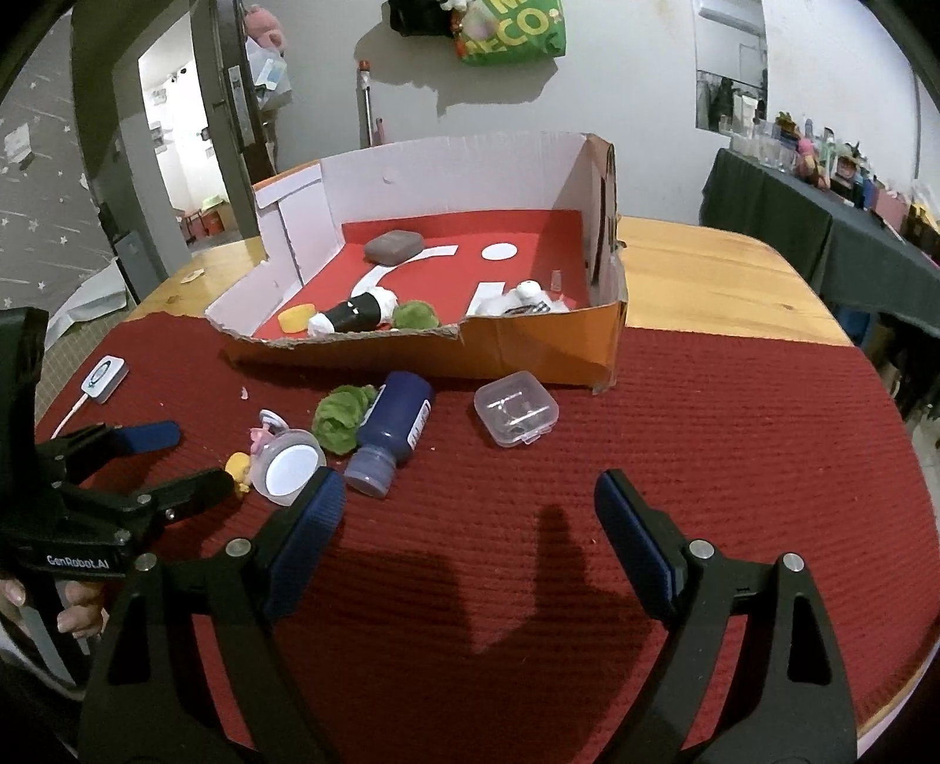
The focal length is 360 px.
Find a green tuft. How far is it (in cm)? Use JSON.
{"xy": [416, 315], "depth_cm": 20.4}
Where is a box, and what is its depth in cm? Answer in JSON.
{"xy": [529, 347], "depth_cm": 15.9}
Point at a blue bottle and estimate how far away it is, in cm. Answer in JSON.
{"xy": [391, 432], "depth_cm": 14.7}
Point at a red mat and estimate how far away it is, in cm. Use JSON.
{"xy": [705, 424], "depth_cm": 15.4}
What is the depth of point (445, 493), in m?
0.15
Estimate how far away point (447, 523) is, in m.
0.14
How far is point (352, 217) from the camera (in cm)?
33.0
